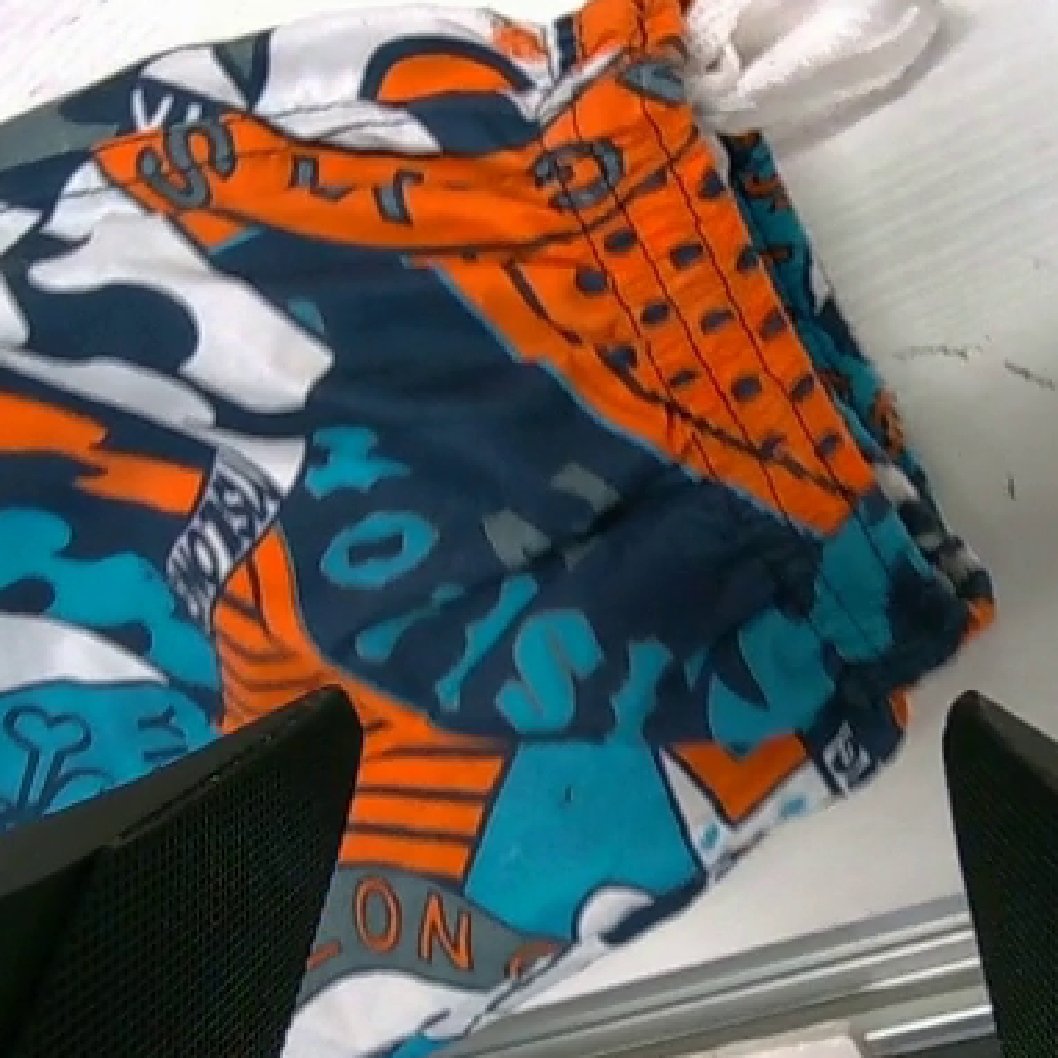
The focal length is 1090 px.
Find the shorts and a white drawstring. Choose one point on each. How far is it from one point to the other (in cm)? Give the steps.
Shorts: pixel (375, 355), depth ≈ 19.9 cm
White drawstring: pixel (787, 51), depth ≈ 21.3 cm
Offset in the image plane ≈ 10.0 cm
Depth offset = 21.3 - 19.9 = 1.4 cm
Total distance = √(offset in the image plane² + depth offset²) = √(10.0² + 1.4²) = 10.1 cm
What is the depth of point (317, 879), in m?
0.135
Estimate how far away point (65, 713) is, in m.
0.284
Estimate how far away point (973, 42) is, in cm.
20.8
